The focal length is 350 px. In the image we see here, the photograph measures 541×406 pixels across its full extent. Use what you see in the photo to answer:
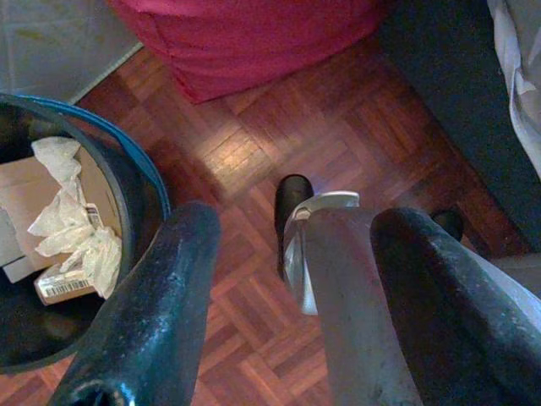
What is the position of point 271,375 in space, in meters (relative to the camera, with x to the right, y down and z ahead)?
(0.008, 0.334, 0.645)

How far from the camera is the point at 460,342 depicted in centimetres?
6.1

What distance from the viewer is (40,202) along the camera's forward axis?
1.596 ft

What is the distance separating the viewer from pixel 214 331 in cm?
64.3

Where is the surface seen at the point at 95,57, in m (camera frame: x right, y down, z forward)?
(-0.279, -0.234, 0.551)

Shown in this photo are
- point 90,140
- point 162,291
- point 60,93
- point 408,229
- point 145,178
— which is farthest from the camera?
point 60,93

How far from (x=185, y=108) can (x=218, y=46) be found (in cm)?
20.1

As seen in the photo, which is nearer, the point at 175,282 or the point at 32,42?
the point at 175,282

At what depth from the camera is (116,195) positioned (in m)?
0.334

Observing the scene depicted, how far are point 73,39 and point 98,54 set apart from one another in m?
0.065

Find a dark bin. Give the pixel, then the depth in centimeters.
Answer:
(146,166), 45.0 centimeters

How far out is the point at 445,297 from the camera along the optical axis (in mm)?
65

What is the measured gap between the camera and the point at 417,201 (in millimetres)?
614

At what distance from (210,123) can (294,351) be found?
45.5 centimetres

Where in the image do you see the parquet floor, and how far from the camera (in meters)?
(254, 135), 0.618 meters

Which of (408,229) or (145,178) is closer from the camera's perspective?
(408,229)

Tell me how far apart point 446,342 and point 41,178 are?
55.1cm

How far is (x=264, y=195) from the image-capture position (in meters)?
0.624

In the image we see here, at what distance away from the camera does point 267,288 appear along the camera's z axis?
0.634 m
